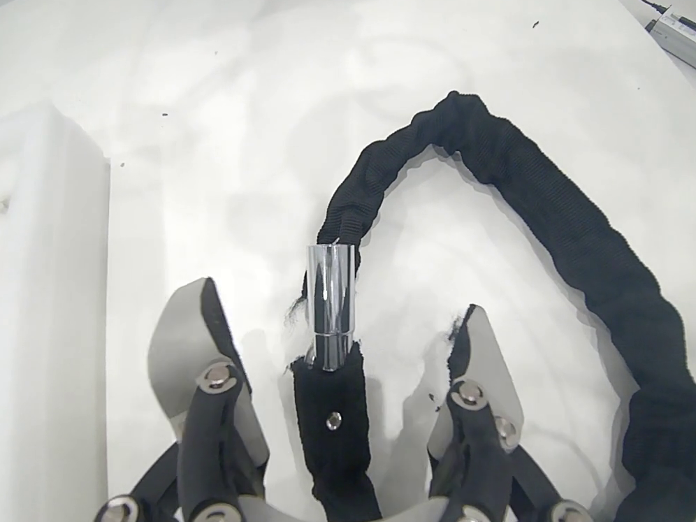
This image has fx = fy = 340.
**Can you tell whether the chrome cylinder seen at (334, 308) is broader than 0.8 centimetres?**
yes

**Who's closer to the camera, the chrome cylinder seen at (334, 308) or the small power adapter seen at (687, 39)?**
chrome cylinder

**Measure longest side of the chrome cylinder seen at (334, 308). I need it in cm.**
5.0

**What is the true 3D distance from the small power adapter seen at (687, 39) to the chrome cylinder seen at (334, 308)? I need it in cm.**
159.7

